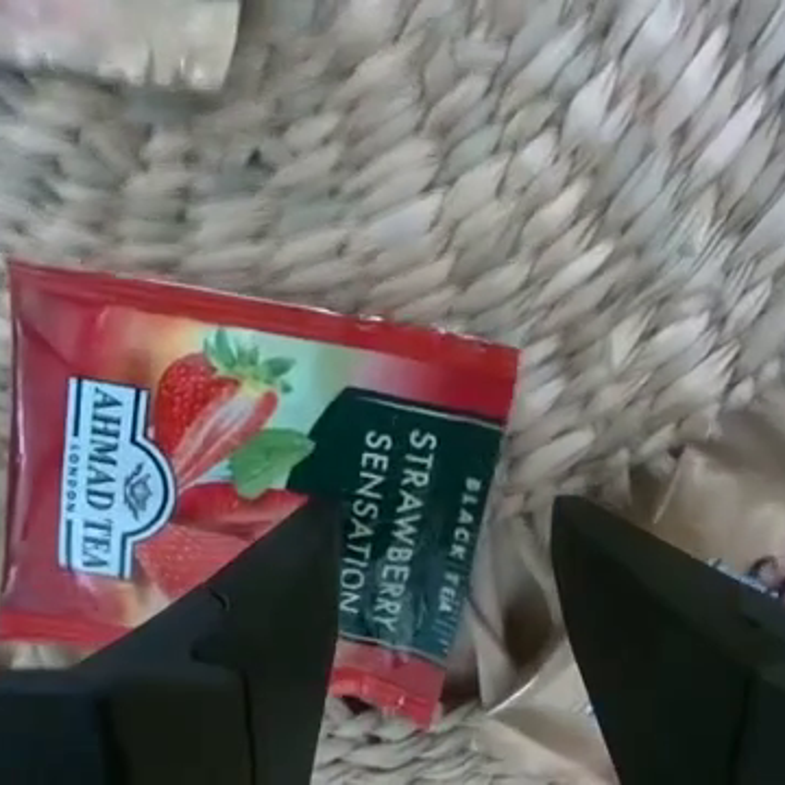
Reading the image from its top edge downward, does the red strawberry tea packet near [214, 404] come after the beige tea packet near [142, 42]?
=> yes
If this image were split down the middle into two tiles, which tile would hold the beige tea packet near [142, 42], right or left?
=> left
Which is nearer to bumping into the top border of the picture: the red strawberry tea packet near [214, 404] or the beige tea packet near [142, 42]?
=> the beige tea packet
A card covers exactly one half of the image, right or left. Which half must it be if the beige tea packet near [142, 42] is showing?
=> right
